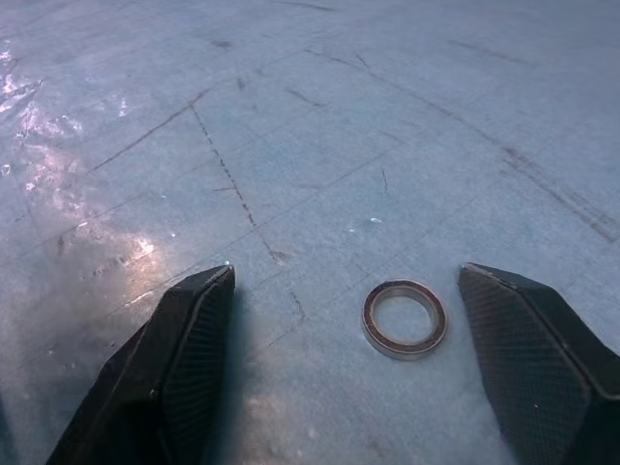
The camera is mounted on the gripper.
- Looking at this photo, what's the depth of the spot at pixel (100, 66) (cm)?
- About 20.0 centimeters from the camera.
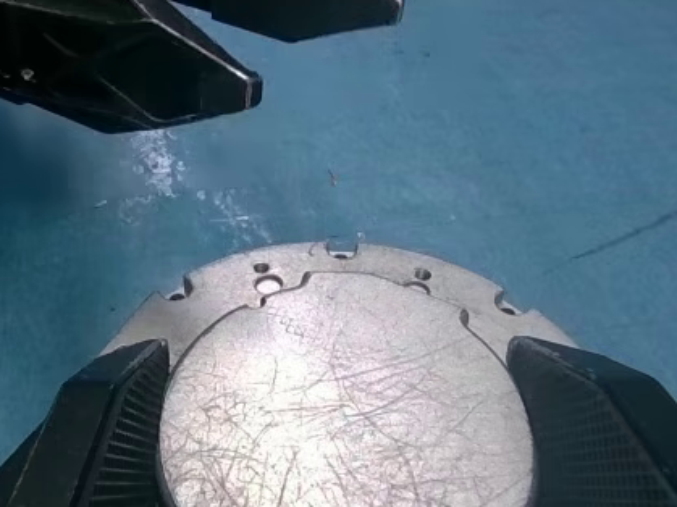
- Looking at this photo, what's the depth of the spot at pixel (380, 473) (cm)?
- About 8.6 centimeters from the camera.
